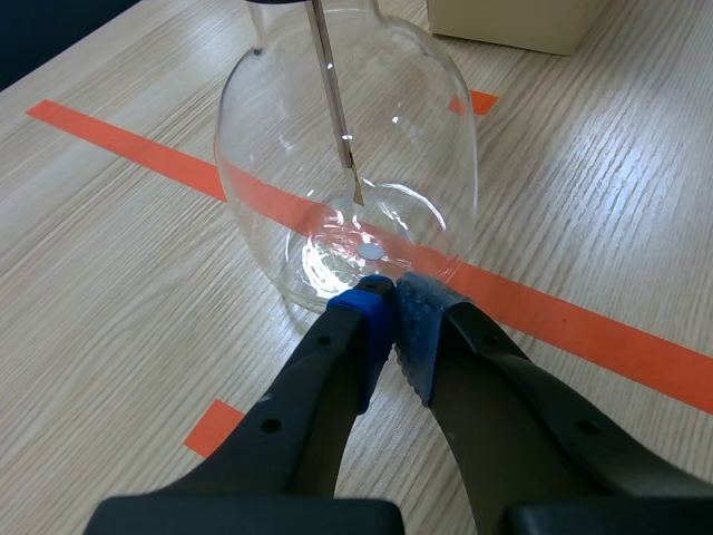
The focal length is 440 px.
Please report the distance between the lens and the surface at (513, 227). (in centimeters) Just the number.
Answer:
19.4
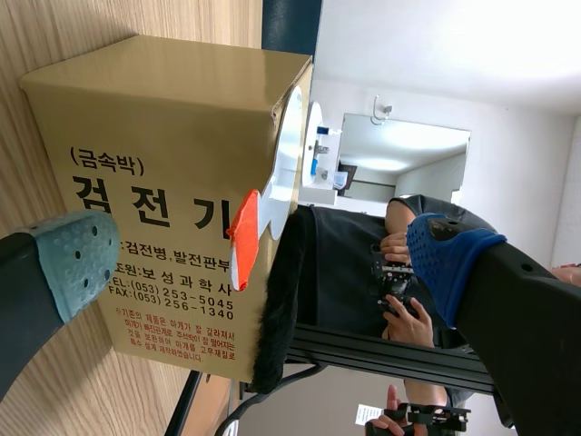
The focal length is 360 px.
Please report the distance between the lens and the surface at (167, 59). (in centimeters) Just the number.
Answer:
16.8
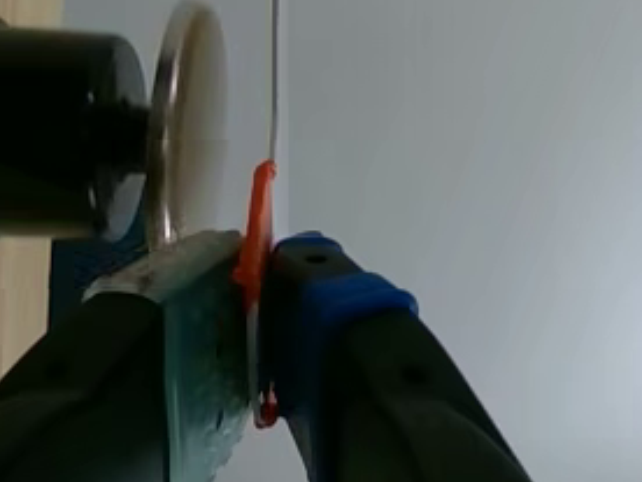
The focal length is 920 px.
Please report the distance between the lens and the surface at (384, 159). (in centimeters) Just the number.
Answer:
133.1
